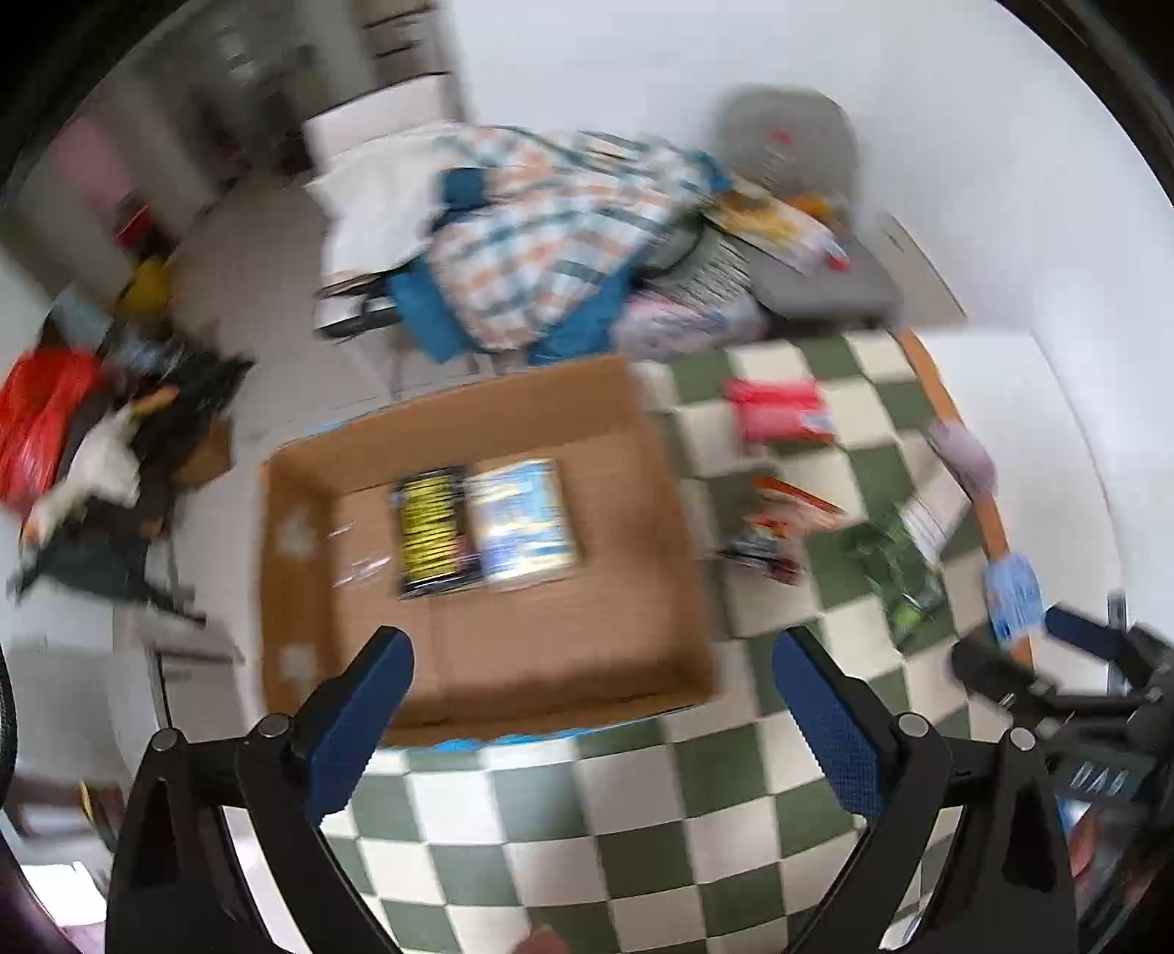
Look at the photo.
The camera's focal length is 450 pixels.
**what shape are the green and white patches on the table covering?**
squares, in a checkerboard

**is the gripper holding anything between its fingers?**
No, there's nothing gripped between the fingers.

**How far back from the lens is the red packet at (781,410) (millimetres)?**
approx. 383 millimeters

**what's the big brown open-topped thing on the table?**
a cardboard box

**The blue packet at (525,525) from the plaid cloth at (557,235), distance (millimetres)?**
approx. 662 millimeters

**Could you tell me the width of the blue packet at (525,525) (millimetres)?**
approx. 73 millimeters

